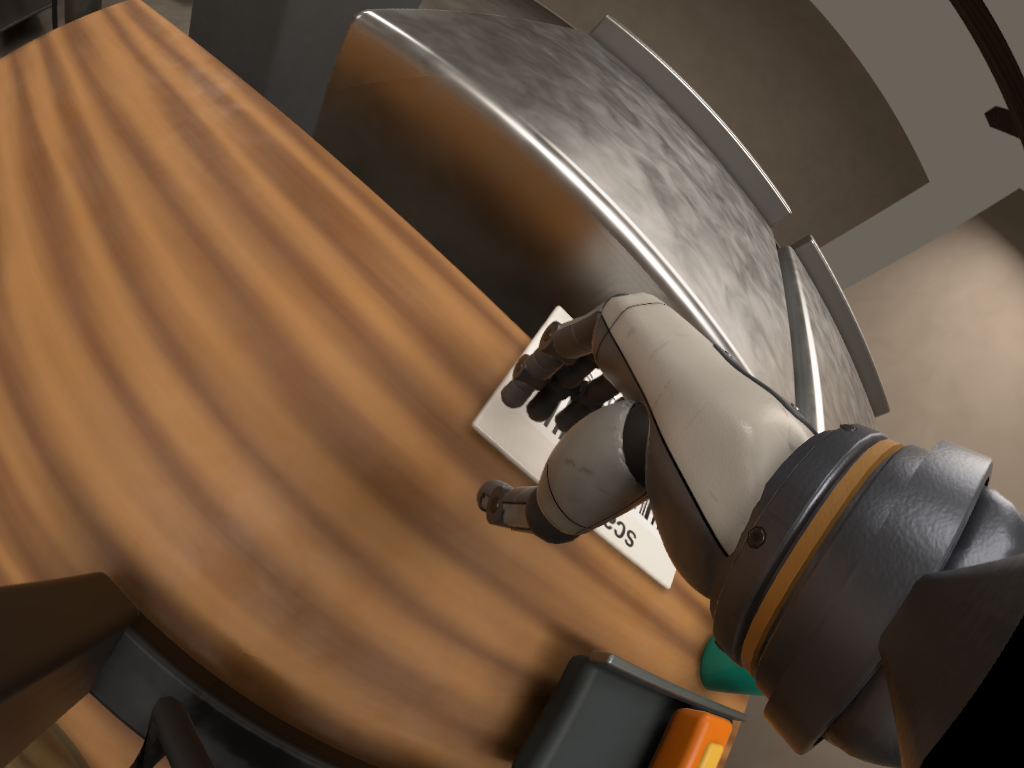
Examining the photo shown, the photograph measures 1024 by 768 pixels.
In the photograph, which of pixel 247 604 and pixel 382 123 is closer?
pixel 247 604

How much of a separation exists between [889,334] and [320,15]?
11.740 ft

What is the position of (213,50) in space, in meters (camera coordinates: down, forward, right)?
(-0.966, 0.618, -0.864)

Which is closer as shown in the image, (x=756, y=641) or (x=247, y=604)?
(x=756, y=641)

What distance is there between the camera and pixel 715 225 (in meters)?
0.46

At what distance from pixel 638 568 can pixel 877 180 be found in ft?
23.91

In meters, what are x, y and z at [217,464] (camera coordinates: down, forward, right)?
(0.041, 0.159, -0.148)

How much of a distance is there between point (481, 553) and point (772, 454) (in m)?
0.19

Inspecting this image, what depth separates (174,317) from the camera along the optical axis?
16.5 centimetres

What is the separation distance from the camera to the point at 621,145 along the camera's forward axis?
383 mm

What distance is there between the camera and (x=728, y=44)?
3.65m

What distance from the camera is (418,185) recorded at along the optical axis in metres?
0.36

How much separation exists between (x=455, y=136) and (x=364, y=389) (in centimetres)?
24.5

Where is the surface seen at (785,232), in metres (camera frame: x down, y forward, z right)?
(-2.523, 5.198, 4.555)

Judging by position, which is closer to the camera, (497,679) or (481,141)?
(497,679)

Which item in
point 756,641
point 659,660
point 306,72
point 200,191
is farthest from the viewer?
point 306,72

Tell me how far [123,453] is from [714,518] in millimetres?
243

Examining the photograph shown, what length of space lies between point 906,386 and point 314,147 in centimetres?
302.5

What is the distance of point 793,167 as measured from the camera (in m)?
4.43

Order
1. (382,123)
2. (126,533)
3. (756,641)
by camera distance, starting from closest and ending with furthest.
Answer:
(756,641) < (126,533) < (382,123)

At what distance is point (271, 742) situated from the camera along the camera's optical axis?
0.326 ft

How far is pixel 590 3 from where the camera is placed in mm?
4060

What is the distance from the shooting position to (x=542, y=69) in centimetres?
37.0
